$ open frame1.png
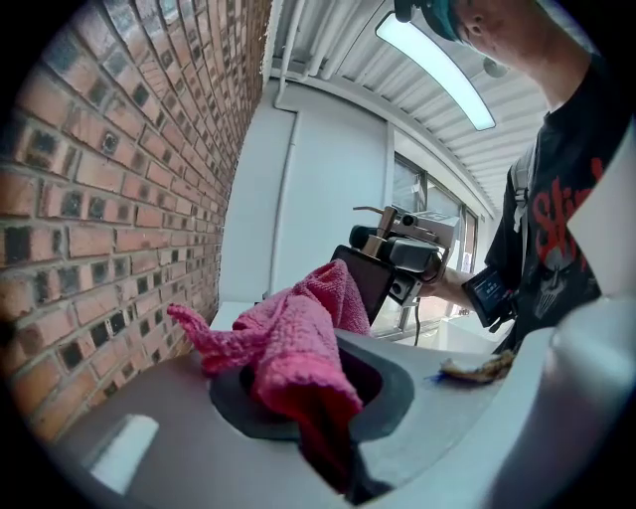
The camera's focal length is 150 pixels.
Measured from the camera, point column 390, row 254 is 0.12 m away.
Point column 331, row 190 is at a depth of 1.18 m.
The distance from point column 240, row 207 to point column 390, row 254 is 1.12 m.
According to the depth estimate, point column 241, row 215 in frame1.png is 0.99 m from the camera.
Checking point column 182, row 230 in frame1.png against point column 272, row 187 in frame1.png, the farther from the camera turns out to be point column 272, row 187 in frame1.png.
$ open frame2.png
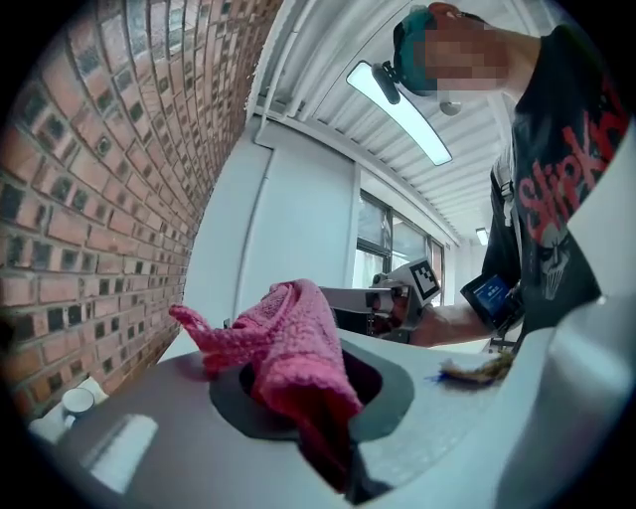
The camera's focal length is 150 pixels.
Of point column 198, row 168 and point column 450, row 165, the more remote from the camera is point column 450, row 165.
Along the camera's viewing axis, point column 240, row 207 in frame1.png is 0.98 m out.
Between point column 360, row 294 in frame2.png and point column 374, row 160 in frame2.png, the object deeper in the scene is point column 374, row 160 in frame2.png.
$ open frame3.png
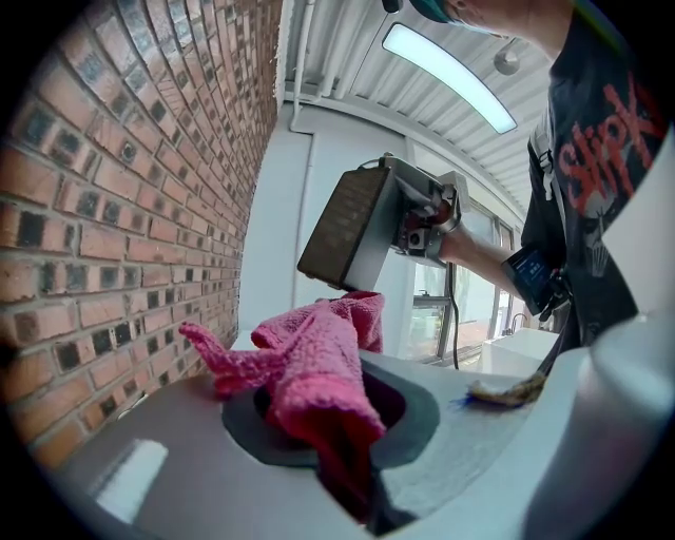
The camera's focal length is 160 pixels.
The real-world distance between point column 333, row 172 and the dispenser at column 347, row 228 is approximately 1.27 m.
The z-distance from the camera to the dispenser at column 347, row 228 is 0.14 m.
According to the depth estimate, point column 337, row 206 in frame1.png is 1.21 m from the camera.
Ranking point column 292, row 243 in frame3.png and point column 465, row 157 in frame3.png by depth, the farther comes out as point column 465, row 157 in frame3.png.
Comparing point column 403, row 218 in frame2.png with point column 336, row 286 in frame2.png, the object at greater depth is point column 403, row 218 in frame2.png.
